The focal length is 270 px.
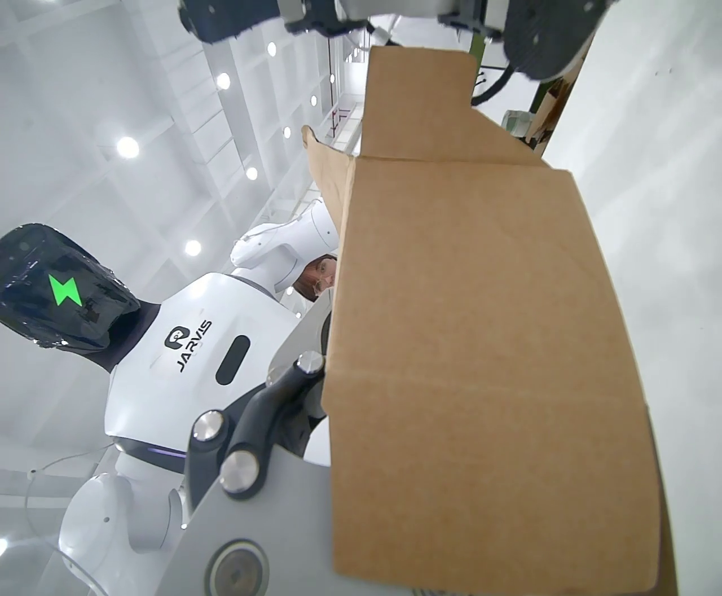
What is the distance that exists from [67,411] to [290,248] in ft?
14.914

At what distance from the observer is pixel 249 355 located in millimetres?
369

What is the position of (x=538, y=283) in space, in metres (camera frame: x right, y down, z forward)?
(0.045, -0.001, 0.064)

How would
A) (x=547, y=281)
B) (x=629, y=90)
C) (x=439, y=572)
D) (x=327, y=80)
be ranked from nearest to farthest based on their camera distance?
(x=439, y=572) → (x=547, y=281) → (x=629, y=90) → (x=327, y=80)

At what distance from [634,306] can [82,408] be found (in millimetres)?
4991

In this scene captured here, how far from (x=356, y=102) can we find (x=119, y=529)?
24.898ft

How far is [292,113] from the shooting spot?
5409 mm

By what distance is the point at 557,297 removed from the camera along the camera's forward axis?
0.062 m

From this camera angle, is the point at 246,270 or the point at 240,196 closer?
the point at 246,270

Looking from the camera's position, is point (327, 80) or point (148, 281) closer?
point (148, 281)

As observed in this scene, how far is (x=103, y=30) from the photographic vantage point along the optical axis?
8.594ft

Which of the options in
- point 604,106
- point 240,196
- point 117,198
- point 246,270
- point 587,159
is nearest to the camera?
point 604,106

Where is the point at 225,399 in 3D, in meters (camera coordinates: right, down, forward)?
(-0.166, 0.145, 0.341)

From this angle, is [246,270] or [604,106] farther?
[246,270]

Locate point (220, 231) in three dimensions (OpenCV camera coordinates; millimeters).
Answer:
(-2279, -955, 4519)

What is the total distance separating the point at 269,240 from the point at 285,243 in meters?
0.030

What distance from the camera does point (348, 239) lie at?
75 mm

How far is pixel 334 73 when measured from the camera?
6033 mm

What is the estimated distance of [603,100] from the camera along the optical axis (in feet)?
1.045

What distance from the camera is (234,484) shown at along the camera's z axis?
53mm

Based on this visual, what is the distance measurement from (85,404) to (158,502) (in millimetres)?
4459

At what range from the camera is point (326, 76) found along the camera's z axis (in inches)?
235.56

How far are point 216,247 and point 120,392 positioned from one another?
4.705m
